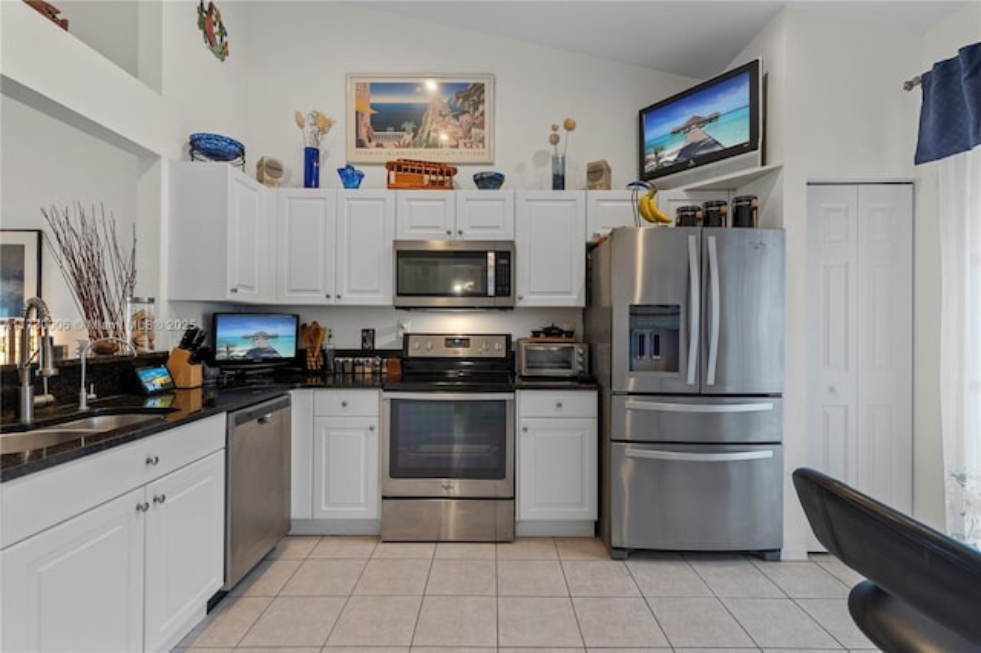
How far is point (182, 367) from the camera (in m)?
2.69
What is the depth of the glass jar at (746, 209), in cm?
289.8
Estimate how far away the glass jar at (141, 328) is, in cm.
268.7
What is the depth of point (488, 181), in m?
3.40
